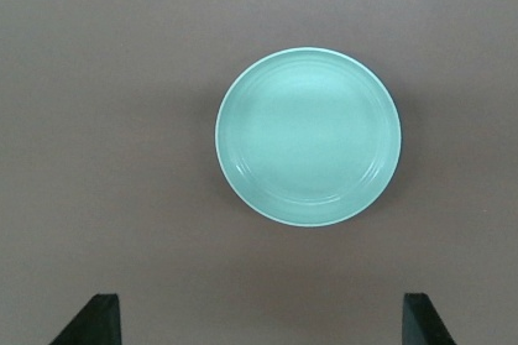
Relative to the gripper, the green plate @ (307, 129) is on the right.
The gripper's remaining advance to be level with the green plate is 368 mm.
The TCP, moving up or down in the tool frame to center on the green plate, needs to go 23 mm up.
